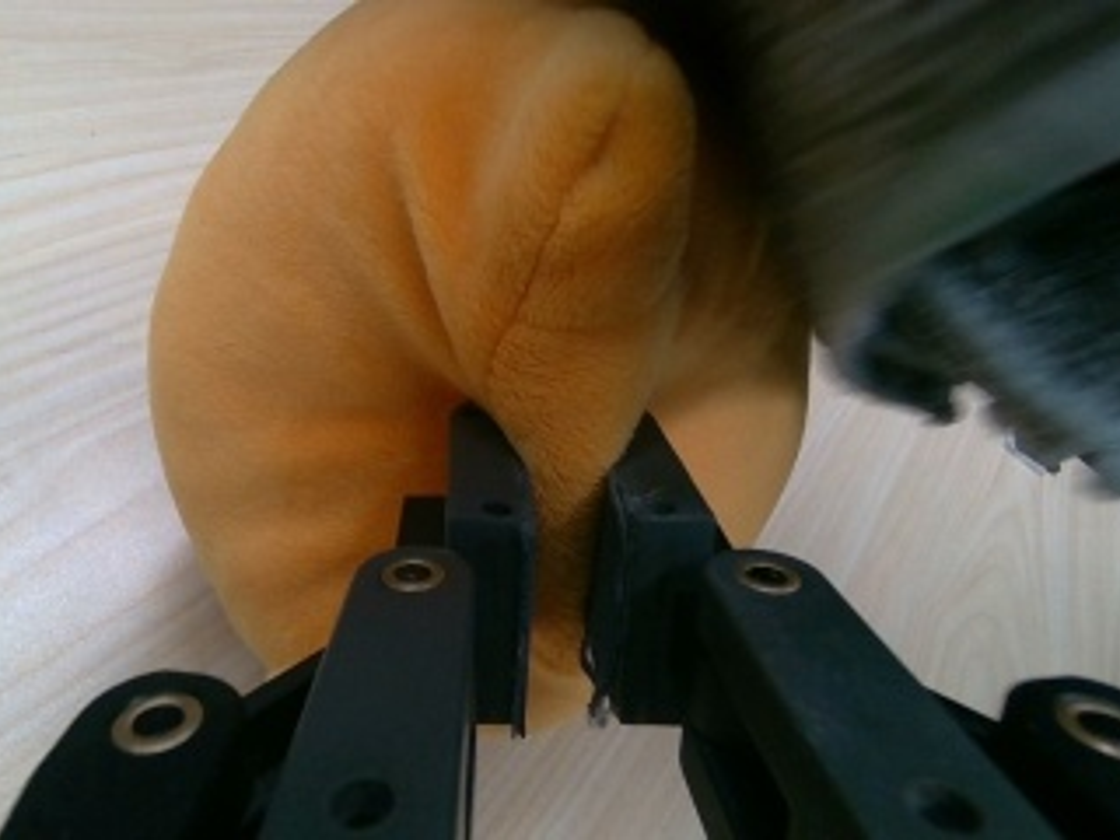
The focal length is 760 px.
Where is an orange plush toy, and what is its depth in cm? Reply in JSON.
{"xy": [470, 229], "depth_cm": 8.0}
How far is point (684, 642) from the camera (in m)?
0.079
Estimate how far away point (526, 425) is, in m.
0.087
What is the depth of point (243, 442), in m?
0.100
